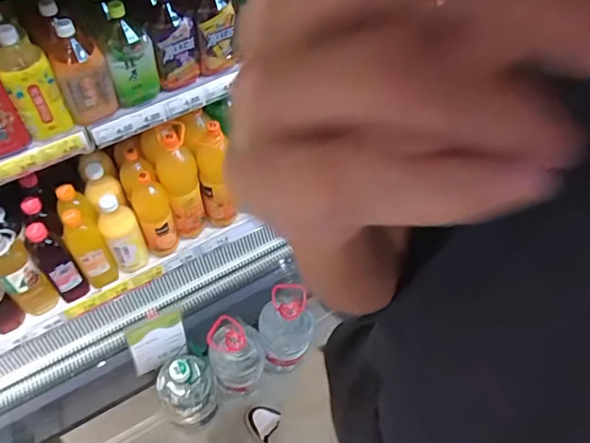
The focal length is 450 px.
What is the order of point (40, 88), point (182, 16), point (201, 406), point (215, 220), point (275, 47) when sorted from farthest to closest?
point (215, 220)
point (201, 406)
point (182, 16)
point (40, 88)
point (275, 47)

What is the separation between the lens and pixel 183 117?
101.3 cm

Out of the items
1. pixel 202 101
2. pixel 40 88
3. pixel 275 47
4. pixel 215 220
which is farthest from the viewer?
pixel 215 220

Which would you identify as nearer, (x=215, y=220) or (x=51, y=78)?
(x=51, y=78)

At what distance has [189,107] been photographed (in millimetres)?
993

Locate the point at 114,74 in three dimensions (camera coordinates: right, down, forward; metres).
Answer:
(-0.351, -0.281, 0.844)

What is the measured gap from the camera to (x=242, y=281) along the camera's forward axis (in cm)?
123.7

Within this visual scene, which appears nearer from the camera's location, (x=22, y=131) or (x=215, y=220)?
(x=22, y=131)

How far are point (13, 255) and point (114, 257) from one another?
0.743 feet

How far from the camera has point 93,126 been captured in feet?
2.894

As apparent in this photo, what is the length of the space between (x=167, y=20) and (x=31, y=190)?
0.498 m

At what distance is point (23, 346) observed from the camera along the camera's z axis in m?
1.008

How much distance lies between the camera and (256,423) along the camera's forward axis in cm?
132.5

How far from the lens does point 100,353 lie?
3.489 ft

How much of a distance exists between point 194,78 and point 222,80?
0.226 ft

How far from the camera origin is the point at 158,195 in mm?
1053

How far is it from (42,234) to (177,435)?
0.737m

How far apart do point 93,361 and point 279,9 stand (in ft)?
3.737

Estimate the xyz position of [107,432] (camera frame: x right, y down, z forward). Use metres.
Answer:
(-0.567, 0.636, 1.265)

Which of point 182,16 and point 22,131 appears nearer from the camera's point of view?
point 22,131

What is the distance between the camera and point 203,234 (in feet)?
4.045

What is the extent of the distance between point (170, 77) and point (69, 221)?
380mm

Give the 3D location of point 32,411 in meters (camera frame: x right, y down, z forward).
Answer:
(-0.632, 0.456, 0.986)
